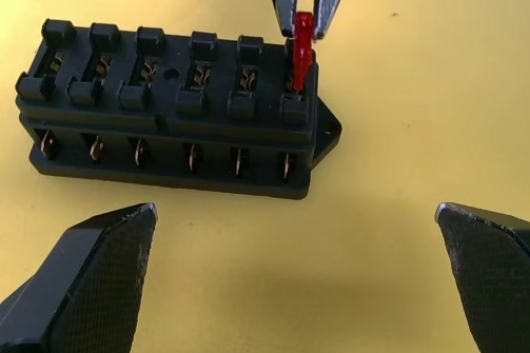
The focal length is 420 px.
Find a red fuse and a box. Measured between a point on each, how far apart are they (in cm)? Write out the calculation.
Red fuse: at (305, 36), depth ≈ 11.8 cm
Box: at (173, 128), depth ≈ 13.3 cm
Difference in the image plane ≈ 4.7 cm
Depth difference = 13.3 − 11.8 = 1.5 cm
Distance = √(difference in the image plane² + depth difference²) = √(4.7² + 1.5²) = 4.9 cm
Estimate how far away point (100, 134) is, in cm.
13.7
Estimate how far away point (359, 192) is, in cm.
15.1
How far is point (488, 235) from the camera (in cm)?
8.1
